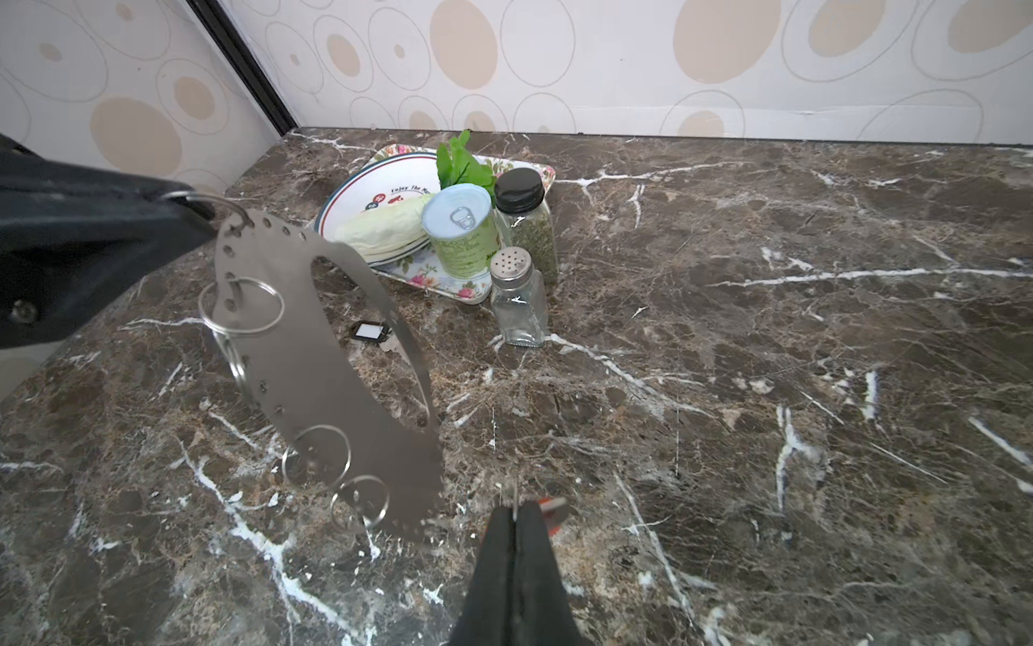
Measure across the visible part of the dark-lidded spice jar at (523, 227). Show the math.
Physical size: about 4.7 cm
Edges: (499, 232), (551, 222)
Size in pixels = sqrt((551 - 499)^2 + (232 - 222)^2) = 53 px
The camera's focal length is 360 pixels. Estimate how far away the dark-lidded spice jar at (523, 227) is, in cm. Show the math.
Depth = focal length * physical size / size in pixels = 360 * 4.7 / 53 = 31.9 cm
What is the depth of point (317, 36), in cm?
58.3
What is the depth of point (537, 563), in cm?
7.1
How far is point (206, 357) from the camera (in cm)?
41.2
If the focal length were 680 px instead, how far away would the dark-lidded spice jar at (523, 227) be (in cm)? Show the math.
Depth = focal length * physical size / size in pixels = 680 * 4.7 / 53 = 60.3 cm
